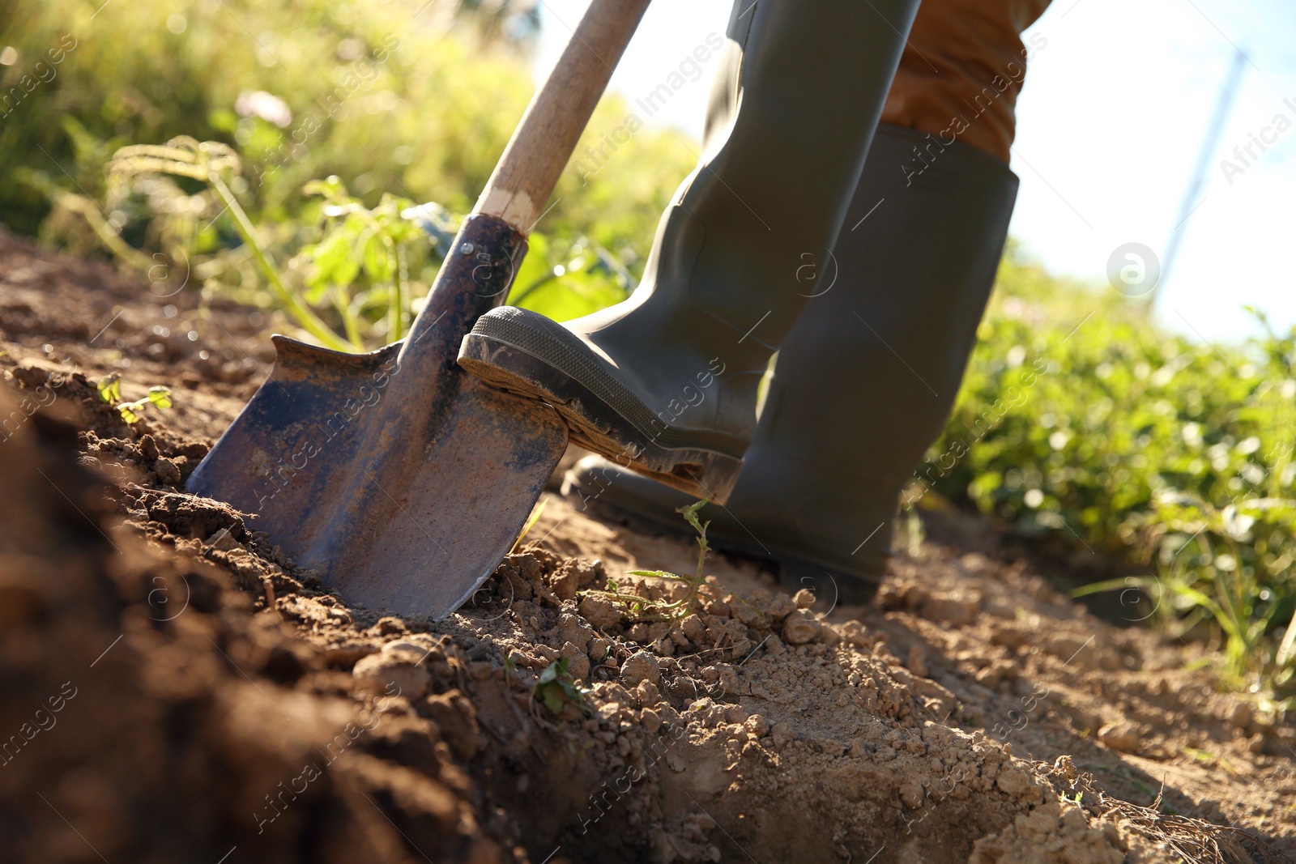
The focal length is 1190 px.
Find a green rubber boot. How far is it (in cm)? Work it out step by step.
Pixel: (855, 375)
Edges: (751, 553), (984, 153)
Apparent span = sqrt((984 - 751)**2 + (553 - 153)**2) = 463 px
Actual span ~ 40.4 cm
Depth = focal length * actual span / apparent span = 1190 * 40.4 / 463 = 103.8 cm
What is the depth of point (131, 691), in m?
0.50
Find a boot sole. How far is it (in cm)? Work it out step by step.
Pixel: (721, 540)
Edges: (563, 491), (874, 595)
Apparent span = sqrt((874 - 563)**2 + (595 - 491)**2) = 328 px
Actual span ~ 29.7 cm
Depth = focal length * actual span / apparent span = 1190 * 29.7 / 328 = 107.8 cm
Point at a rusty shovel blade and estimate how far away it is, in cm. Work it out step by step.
Pixel: (394, 449)
Edges: (297, 561), (522, 239)
Apparent span = sqrt((522 - 297)**2 + (561 - 239)**2) = 393 px
Actual span ~ 27.8 cm
Depth = focal length * actual span / apparent span = 1190 * 27.8 / 393 = 84.2 cm
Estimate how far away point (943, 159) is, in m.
1.00
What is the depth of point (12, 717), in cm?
48.1
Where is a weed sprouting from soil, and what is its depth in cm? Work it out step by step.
Pixel: (684, 580)
Edges: (634, 617), (709, 522)
Apparent span = sqrt((709 - 634)**2 + (617 - 522)**2) = 121 px
Actual span ~ 8.3 cm
Depth = focal length * actual span / apparent span = 1190 * 8.3 / 121 = 81.6 cm
